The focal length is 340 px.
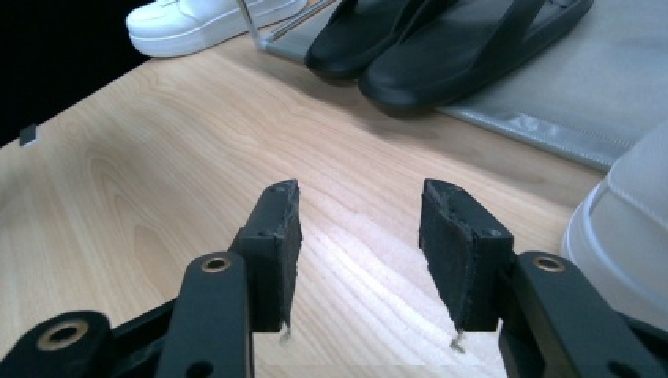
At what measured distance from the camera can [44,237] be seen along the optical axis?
318 mm

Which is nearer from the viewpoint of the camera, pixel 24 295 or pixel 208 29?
pixel 24 295

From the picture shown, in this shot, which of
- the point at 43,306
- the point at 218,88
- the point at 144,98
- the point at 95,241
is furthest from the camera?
the point at 144,98

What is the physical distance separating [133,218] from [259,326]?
27.9 cm

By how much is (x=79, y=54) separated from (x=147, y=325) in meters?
0.612

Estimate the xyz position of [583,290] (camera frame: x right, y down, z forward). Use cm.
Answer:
(4.7, 1.9, 6.3)

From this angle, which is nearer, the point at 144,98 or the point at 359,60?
the point at 359,60

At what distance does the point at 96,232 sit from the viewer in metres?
0.304

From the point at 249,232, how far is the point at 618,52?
1.171ft

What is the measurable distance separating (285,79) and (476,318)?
359 millimetres

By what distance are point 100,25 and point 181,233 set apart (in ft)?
1.430

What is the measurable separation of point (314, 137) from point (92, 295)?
8.59 inches

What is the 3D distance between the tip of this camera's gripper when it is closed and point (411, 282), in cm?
11.2

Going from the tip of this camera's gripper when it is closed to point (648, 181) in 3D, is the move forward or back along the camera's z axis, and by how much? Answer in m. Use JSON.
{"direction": "forward", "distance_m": 0.019}

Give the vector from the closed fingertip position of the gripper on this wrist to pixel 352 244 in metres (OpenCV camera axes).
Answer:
(0.004, 0.029, 0.120)

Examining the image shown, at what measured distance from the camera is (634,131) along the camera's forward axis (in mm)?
232

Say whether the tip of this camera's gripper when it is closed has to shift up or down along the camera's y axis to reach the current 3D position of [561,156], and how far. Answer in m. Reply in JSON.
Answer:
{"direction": "up", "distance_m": 0.031}

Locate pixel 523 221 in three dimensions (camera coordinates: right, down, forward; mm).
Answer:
(120, 20, 214)

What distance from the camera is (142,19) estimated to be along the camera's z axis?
0.492 m

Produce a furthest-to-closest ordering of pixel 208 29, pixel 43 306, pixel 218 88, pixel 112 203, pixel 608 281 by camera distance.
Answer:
pixel 208 29, pixel 218 88, pixel 112 203, pixel 43 306, pixel 608 281

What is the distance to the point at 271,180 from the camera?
0.957 ft

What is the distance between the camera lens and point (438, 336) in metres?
0.184

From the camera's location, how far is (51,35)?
488 mm

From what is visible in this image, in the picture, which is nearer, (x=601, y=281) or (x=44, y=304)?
(x=601, y=281)

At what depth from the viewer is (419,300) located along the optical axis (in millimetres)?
198

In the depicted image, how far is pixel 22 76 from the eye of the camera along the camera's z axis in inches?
19.17

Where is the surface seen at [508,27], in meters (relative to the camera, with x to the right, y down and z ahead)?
(0.138, -0.127, 0.266)
